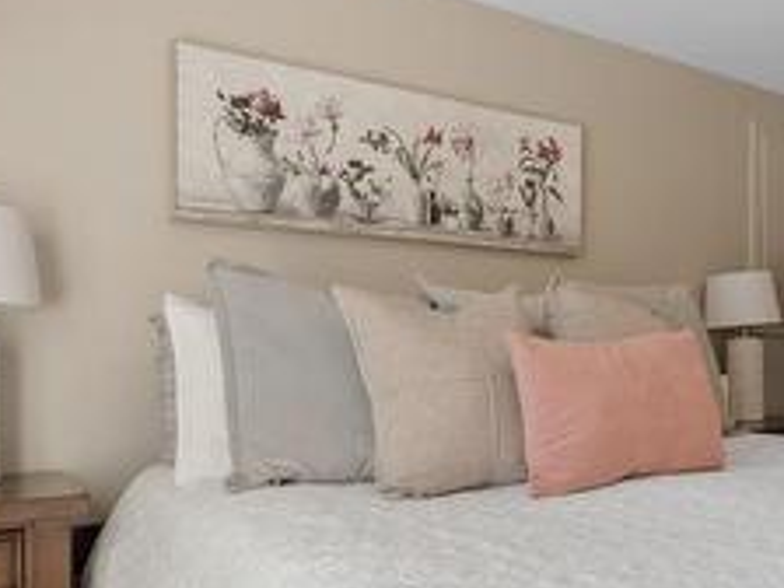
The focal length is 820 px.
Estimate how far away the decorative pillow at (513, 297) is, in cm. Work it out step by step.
Edges: (418, 292), (545, 312)
Actual span ≈ 34.2 cm
Span in pixels = √((545 - 418)² + (312 - 292)²) = 129 px
Distance = focal length × actual span / span in pixels = 820 × 34.2 / 129 = 217.4 cm
